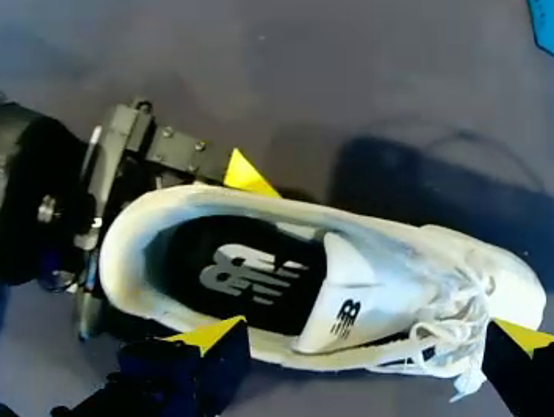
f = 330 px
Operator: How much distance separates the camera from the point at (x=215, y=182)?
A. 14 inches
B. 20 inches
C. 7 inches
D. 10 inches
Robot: C. 7 inches
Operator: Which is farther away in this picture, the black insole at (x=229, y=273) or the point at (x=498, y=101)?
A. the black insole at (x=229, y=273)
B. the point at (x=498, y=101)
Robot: B. the point at (x=498, y=101)
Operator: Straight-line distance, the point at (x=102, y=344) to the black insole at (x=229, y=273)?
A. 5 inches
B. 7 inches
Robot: A. 5 inches
